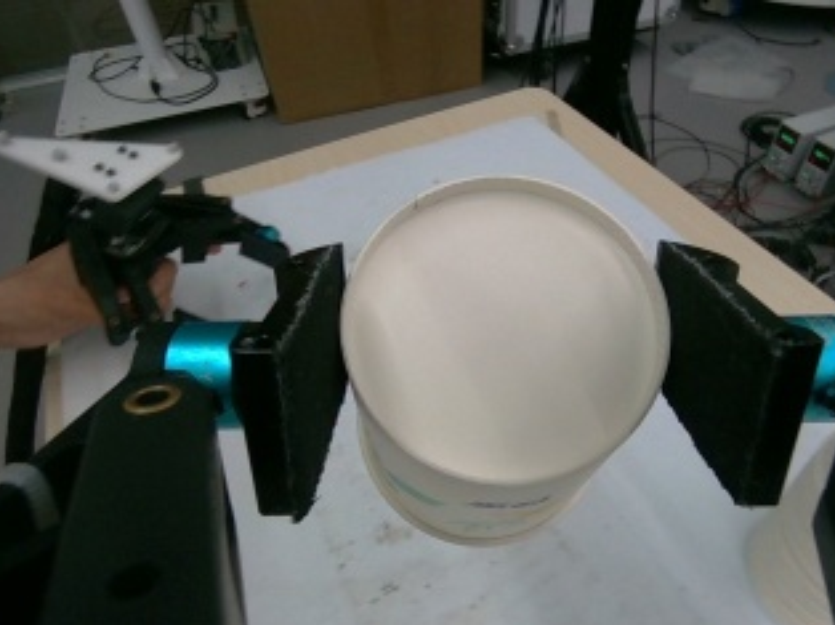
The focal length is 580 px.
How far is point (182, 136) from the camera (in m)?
2.002
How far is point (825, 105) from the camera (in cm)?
202.3
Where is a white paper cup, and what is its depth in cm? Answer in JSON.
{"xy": [506, 325], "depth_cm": 9.5}
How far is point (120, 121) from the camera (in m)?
1.928
